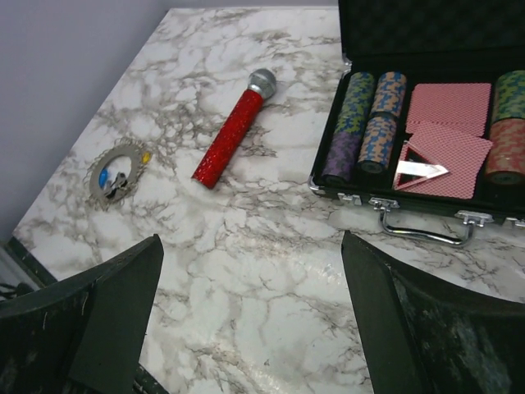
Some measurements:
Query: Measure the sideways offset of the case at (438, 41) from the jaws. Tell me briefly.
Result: About 244 mm right, I think.
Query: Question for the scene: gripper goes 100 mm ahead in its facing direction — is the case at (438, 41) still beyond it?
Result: yep
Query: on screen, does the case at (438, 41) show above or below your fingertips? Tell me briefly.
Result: The case at (438, 41) appears above the fingertips in the photo.
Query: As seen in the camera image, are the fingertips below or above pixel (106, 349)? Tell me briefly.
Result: The fingertips appear above pixel (106, 349) in the camera image.
